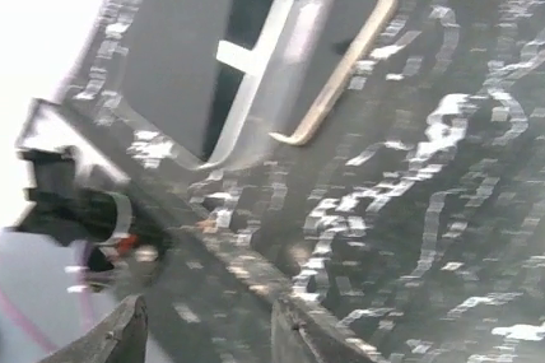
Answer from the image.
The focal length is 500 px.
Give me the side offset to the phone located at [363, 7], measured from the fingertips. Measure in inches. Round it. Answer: right by 5
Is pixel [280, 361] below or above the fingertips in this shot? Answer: below
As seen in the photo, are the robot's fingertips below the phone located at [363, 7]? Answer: yes
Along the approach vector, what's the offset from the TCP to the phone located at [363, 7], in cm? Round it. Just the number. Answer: 36
